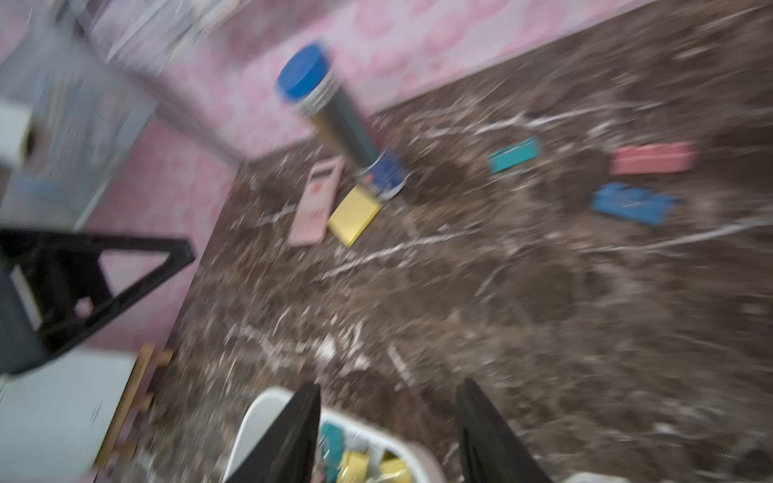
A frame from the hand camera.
### How much left-right adjustment before the fingers are lined up with the pink calculator located at (315, 205) (centimeters)?
left: 12.9 centimeters

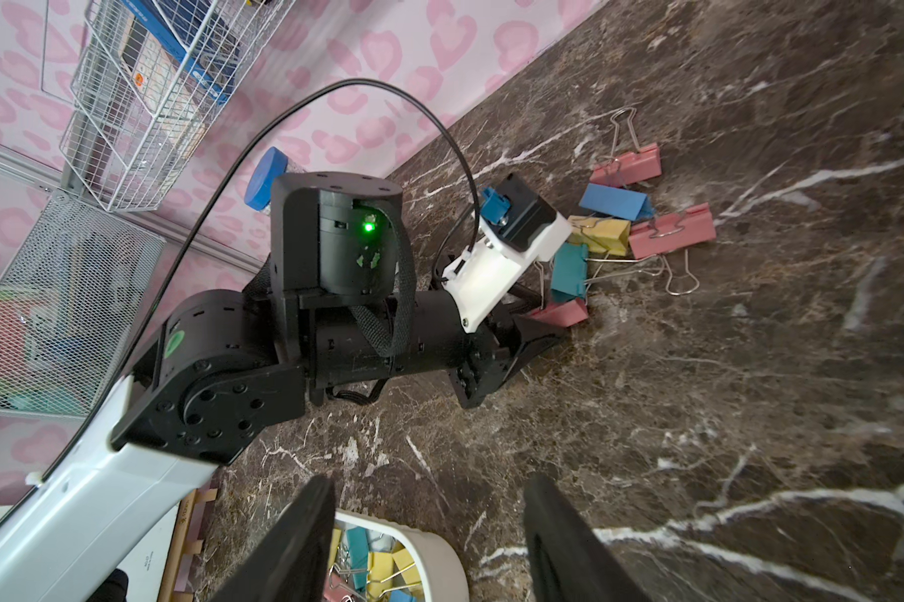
### How much left-right adjustment before the fingers are lined up with the pink binder clip located at (676, 231) (centimeters)?
right: 18.2 centimeters

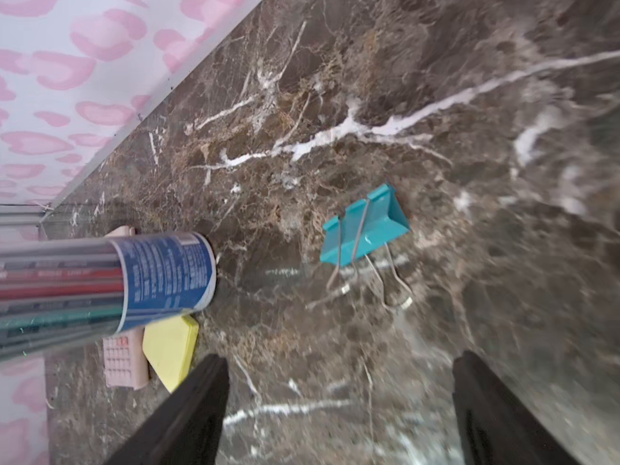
### How much left-right adjustment before the fingers are lined up with the teal clip located at (381, 212) (centimeters)?
right: 2.3 centimeters

